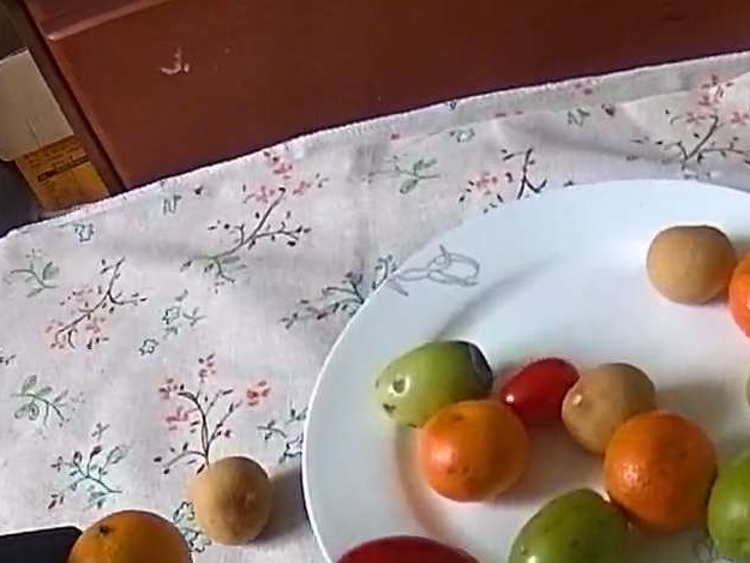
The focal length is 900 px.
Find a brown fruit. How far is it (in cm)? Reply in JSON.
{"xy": [615, 391], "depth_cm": 25.8}
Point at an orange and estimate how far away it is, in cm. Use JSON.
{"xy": [661, 462], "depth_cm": 23.4}
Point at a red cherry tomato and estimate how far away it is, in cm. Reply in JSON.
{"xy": [535, 391], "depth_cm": 27.7}
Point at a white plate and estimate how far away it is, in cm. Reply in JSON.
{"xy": [549, 273], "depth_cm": 32.7}
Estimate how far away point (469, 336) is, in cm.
32.0
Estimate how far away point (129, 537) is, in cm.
21.4
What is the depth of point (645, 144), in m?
0.370
